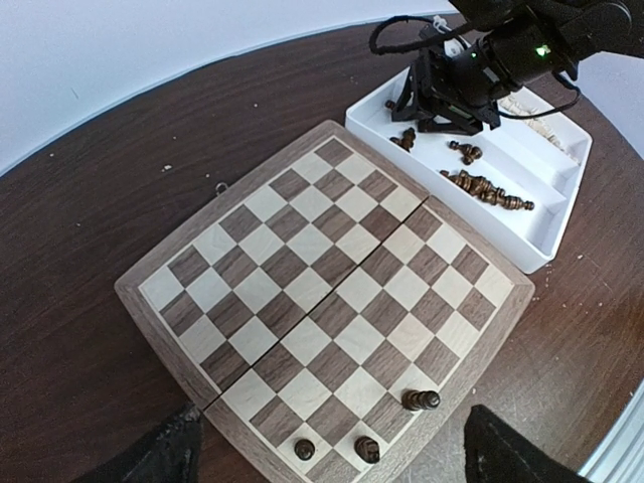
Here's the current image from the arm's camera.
is it lined up with the pawn at (367, 448) within 2 inches or not
Answer:
No.
Distance from the jaw tips to the white tray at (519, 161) along the approach axis? Report lengths in inches. Roughly is fine. Spell it out.
Answer:
Twelve inches.
What left/right and up/down correction puts the white tray dead ahead of the jaws? Report lengths in inches. Roughly is fine. Spell it out.
Answer:
Right nine inches, up two inches.
The board at (325, 291): nearer than 3 inches to the end effector's fingertips?
Answer:
No.
